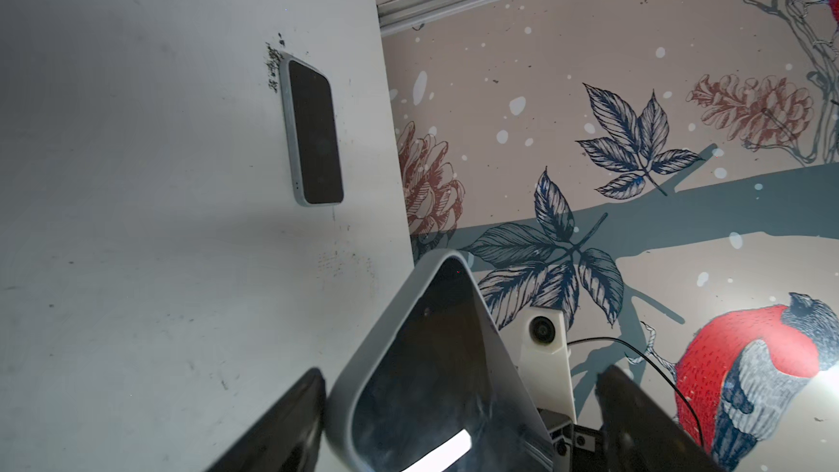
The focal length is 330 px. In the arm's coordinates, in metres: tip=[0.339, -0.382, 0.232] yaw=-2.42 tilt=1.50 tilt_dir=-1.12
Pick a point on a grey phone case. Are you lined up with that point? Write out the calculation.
Grey phone case: at (380, 347)
Going straight down, the gripper lands: left of the image
Offset right in the image ~ -0.021 m, ignoring height (the point only appears right of the landing spot because of the viewpoint)
Offset up in the image ~ 0.002 m
Image right, in the arm's axes = (cos(yaw), sin(yaw)) = (cos(-2.42), sin(-2.42)) = (-0.751, -0.661)
Image up, in the arm's axes = (-sin(yaw), cos(yaw)) = (0.661, -0.751)
Move = offset right * image right + offset up * image up = -0.021 * (-0.751, -0.661) + 0.002 * (0.661, -0.751) = (0.017, 0.012) m
Target = tip + move = (0.339, -0.382) + (0.017, 0.012) = (0.356, -0.370) m
Length of the move = sqrt(0.017**2 + 0.012**2) = 0.021 m
Lined up (within 0.02 m)? 0.021 >= 0.02, so no
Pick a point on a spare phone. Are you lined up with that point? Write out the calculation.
Spare phone: at (316, 138)
Going straight down, the gripper lands: left of the image
Offset right in the image ~ 0.058 m
Offset up in the image ~ 0.277 m
Image right, in the arm's axes = (cos(yaw), sin(yaw)) = (cos(-2.42), sin(-2.42)) = (-0.751, -0.661)
Image up, in the arm's axes = (-sin(yaw), cos(yaw)) = (0.661, -0.751)
Move = offset right * image right + offset up * image up = 0.058 * (-0.751, -0.661) + 0.277 * (0.661, -0.751) = (0.140, -0.246) m
Target = tip + move = (0.339, -0.382) + (0.140, -0.246) = (0.479, -0.628) m
Length of the move = sqrt(0.140**2 + (-0.246)**2) = 0.283 m
Lined up (within 0.02 m)? 0.283 >= 0.02, so no
